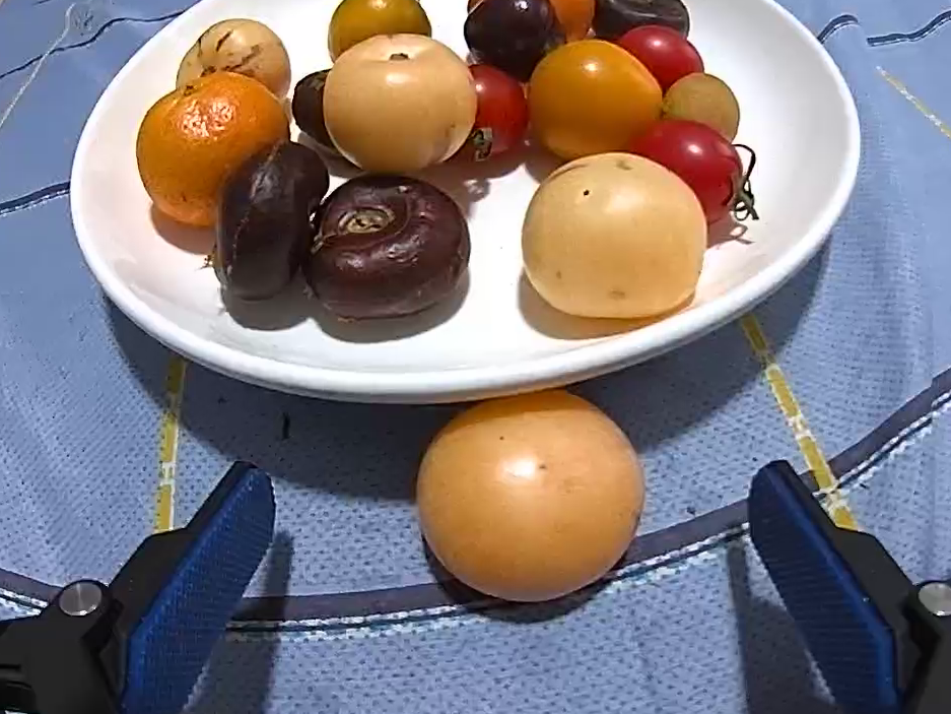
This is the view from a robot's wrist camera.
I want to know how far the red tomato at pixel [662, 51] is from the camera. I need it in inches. 7.3 in
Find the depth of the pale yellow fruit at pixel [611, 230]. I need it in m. 0.128 m
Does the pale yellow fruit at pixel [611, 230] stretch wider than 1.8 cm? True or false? true
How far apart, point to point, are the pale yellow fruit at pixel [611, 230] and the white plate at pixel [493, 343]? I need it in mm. 39 mm
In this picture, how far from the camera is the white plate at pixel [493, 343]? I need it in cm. 14.5 cm
